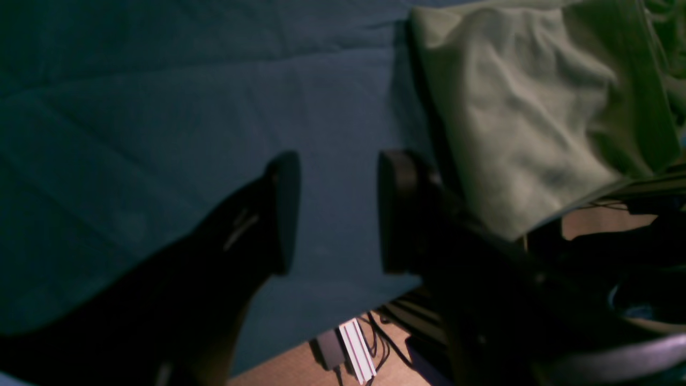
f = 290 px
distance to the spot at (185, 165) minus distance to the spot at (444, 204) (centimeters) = 8.3
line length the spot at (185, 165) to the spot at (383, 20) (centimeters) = 17.2
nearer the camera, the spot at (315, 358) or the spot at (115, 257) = spot at (115, 257)
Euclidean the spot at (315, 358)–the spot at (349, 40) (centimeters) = 91.2
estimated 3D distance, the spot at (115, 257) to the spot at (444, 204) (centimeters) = 16.6
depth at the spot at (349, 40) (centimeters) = 20.6
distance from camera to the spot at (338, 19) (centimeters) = 20.4
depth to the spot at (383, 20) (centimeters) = 21.6
